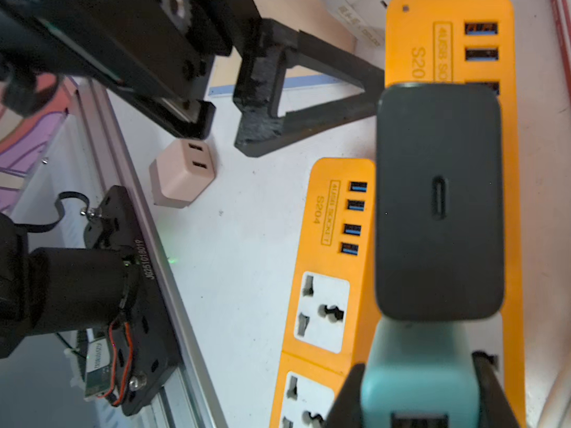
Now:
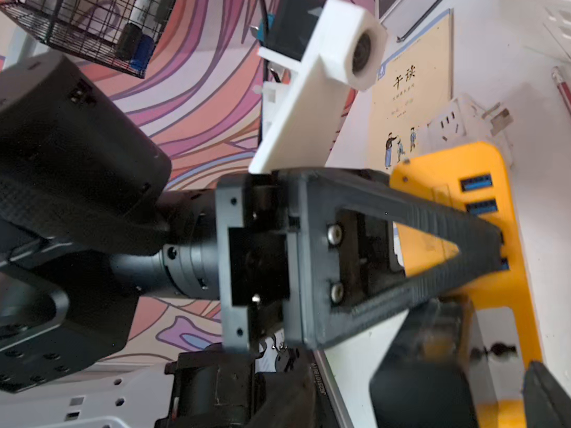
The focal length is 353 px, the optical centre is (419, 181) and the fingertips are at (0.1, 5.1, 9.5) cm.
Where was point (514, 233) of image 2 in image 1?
[511, 87]
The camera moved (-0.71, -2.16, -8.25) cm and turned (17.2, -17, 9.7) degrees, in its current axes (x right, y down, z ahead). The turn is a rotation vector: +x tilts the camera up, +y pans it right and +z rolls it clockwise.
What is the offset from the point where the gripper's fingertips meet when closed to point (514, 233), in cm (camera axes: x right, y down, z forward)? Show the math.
Same point in image 1: (511, 87)
Lens distortion: small
Corrected for the turn = (511, 87) rotated by (-17.2, 17, -9.7) degrees = (619, 166)
Disparity in x = 619 − 514 = 105 px
Pixels from centre = 619 − 419 = 200 px
Depth = (focal length × move right − pixels from centre × move ahead) ÷ disparity = (353 × (-0.71) − 200 × (-8.25)) ÷ 105 = (-250.63 − (-1650)) ÷ 105 = 1399.37 ÷ 105 = 13.3 cm
Right of the camera ≈ 3.6 cm
Down from the camera ≈ 1.8 cm
From the fingertips = (right, down, depth) − fingertips = (3.6, 1.8, 13.3) − (0.1, 5.1, 9.5) = (3.5, -3.3, 3.8) cm
Is that point where the fingertips would close? no
